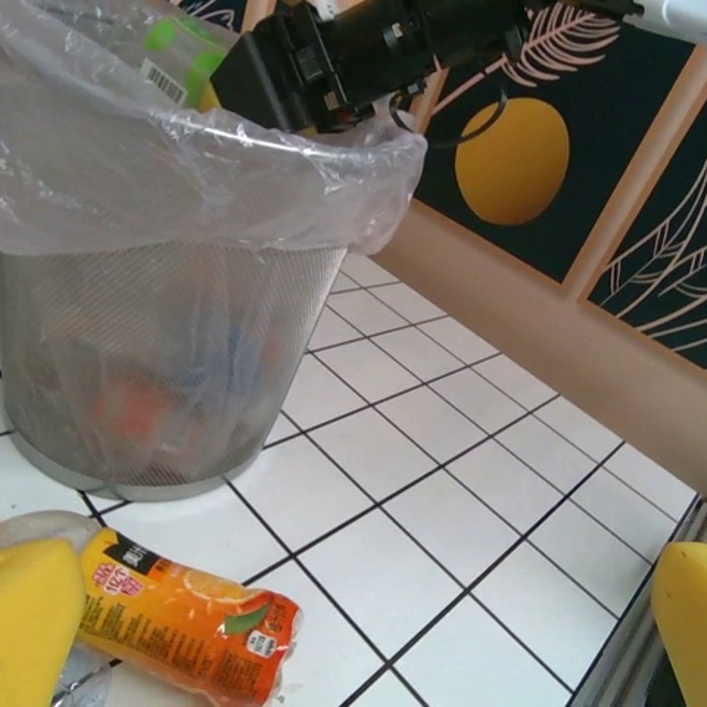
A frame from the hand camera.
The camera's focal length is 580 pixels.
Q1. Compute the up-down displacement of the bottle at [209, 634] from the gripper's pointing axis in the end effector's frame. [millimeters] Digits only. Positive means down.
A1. 190

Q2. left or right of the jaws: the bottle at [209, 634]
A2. left

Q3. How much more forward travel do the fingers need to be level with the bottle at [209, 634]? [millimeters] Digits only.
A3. 136

